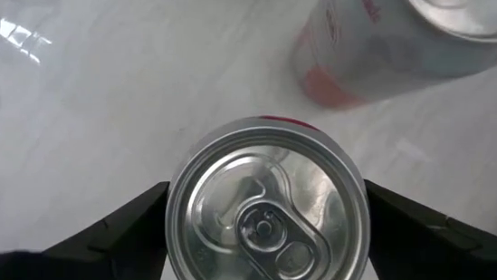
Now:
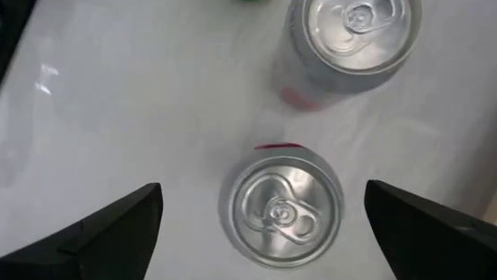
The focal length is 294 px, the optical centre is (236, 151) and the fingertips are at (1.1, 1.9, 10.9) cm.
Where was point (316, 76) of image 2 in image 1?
[386, 39]
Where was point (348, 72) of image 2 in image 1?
[448, 33]
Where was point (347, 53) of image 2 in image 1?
[449, 3]
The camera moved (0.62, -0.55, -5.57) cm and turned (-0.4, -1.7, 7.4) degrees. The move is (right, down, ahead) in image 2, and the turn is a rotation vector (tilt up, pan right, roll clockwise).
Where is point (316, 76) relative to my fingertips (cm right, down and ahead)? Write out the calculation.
In image 1: (386, 39)
Lens distortion: small
Corrected for the turn = (386, 39) rotated by (0.4, 1.7, -7.4) degrees = (381, 16)
Shift in x = 381 − 316 = 65 px
Pixels from centre = 381 − 236 = 145 px
Depth = (focal length × move right − pixels from centre × move ahead) / shift = (294 × 0.62 − 145 × (-5.57)) / 65 = (182.28 − (-807.65)) / 65 = 989.93 / 65 = 15.2 cm
Right of the camera = (x − centre x) × depth / focal length = (316 − 236) × 15.2 / 294 = 4.1 cm
Down from the camera = (y − centre y) × depth / focal length = (76 − 151) × 15.2 / 294 = -3.9 cm
From the fingertips = (right, down, depth) − fingertips = (4.1, -3.9, 15.2) − (1.1, 1.9, 10.9) = (3.0, -5.8, 4.3) cm
If I closed now, would that point be between the fingertips? no
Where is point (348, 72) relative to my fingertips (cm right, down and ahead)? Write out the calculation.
In image 1: (448, 33)
Lens distortion: small
Corrected for the turn = (448, 33) rotated by (0.4, 1.7, -7.4) degrees = (445, 0)
Shift in x = 445 − 348 = 97 px
Pixels from centre = 445 − 236 = 209 px
Depth = (focal length × move right − pixels from centre × move ahead) / shift = (294 × 0.62 − 209 × (-5.57)) / 97 = (182.28 − (-1164.13)) / 97 = 1346.41 / 97 = 13.9 cm
Right of the camera = (x − centre x) × depth / focal length = (348 − 236) × 13.9 / 294 = 5.3 cm
Down from the camera = (y − centre y) × depth / focal length = (72 − 151) × 13.9 / 294 = -3.7 cm
From the fingertips = (right, down, depth) − fingertips = (5.3, -3.7, 13.9) − (1.1, 1.9, 10.9) = (4.2, -5.6, 3.0) cm
If I closed now, would that point be between the fingertips? no
